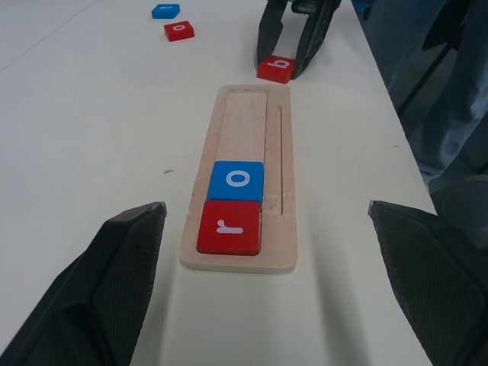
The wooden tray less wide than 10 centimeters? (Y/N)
Y

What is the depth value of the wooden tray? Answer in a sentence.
Measured from the camera, the wooden tray is 20.9 centimeters away.

